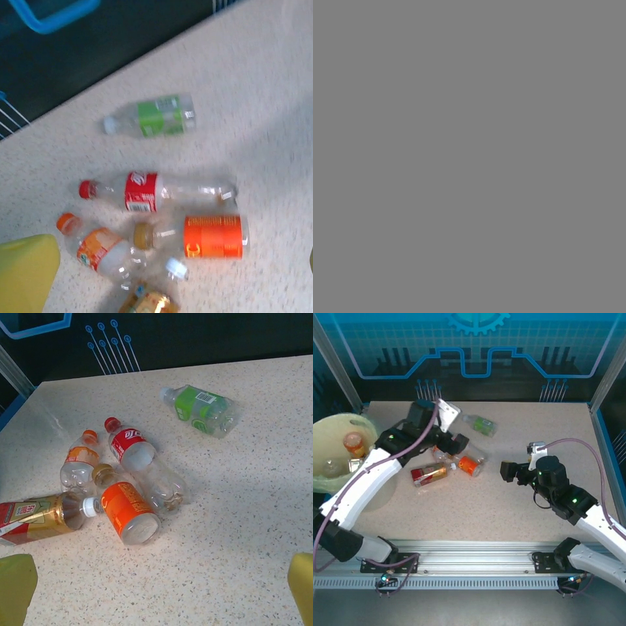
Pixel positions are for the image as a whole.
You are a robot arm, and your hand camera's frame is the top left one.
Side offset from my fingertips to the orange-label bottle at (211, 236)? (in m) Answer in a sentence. In the left-right direction, the orange-label bottle at (211, 236) is displaced from the claw by 0.036 m to the right.
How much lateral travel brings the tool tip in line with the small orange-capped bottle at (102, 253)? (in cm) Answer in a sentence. For the fingers to line up with the small orange-capped bottle at (102, 253), the hand should shift 10.8 cm to the left.
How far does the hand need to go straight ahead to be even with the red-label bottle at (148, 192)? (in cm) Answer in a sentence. Moving straight along its axis, the tool tip reaches the level of the red-label bottle at (148, 192) after 23.1 cm.
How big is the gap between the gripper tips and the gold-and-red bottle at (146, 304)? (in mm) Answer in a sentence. The gap between the jaw tips and the gold-and-red bottle at (146, 304) is about 249 mm.
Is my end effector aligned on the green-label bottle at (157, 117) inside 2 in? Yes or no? No
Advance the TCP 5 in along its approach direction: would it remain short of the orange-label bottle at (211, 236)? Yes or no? Yes
